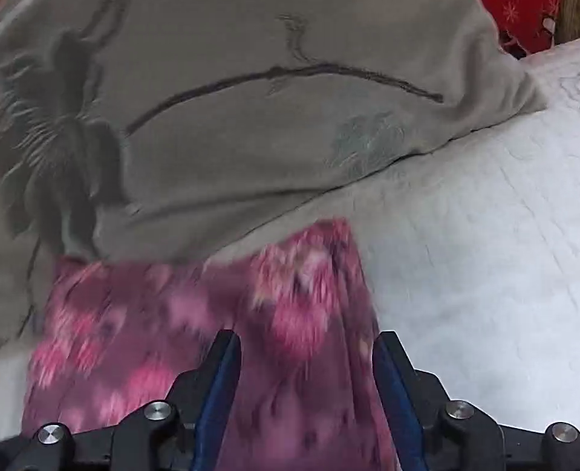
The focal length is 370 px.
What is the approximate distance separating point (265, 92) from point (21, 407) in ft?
1.155

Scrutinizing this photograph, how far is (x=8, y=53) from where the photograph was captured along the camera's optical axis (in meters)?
0.184

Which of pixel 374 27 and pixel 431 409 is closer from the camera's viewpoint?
pixel 431 409

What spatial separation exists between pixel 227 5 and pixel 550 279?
196 mm

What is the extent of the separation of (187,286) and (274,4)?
0.479ft

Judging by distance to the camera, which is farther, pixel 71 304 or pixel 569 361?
pixel 71 304

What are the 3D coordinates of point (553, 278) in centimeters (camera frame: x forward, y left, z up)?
(13.2, -11.5, -1.8)

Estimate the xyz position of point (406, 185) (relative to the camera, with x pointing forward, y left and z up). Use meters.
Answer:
(0.201, -0.066, 0.029)

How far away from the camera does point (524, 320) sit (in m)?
0.131

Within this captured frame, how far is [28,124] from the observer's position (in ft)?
0.684

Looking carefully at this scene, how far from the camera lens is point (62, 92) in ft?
0.632

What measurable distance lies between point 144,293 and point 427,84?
0.611ft

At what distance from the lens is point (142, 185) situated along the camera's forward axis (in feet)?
0.701

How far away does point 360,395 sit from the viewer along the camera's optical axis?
0.424ft

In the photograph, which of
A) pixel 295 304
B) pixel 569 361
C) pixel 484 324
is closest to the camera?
pixel 569 361

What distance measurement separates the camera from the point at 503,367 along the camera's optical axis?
12.5 centimetres

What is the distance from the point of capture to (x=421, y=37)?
0.159 meters

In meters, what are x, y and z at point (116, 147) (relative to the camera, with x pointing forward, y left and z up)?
(0.204, 0.106, 0.054)

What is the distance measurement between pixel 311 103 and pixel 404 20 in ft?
0.210

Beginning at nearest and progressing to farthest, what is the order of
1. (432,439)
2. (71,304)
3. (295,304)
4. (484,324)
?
1. (432,439)
2. (484,324)
3. (295,304)
4. (71,304)

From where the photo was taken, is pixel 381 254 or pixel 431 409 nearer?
pixel 431 409

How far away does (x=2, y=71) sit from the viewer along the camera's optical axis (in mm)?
192

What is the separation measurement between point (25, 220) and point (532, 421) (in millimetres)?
348
